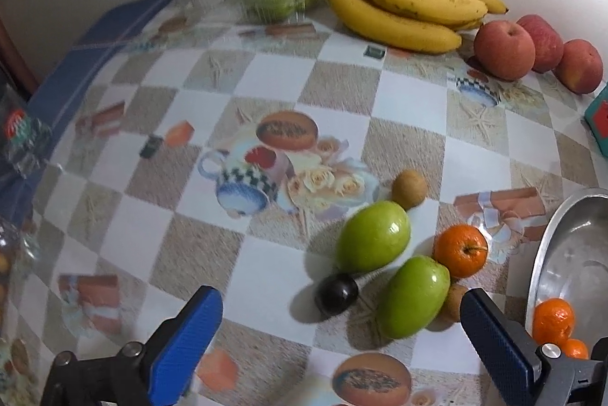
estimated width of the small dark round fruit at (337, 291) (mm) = 28
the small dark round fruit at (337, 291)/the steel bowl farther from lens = steel bowl
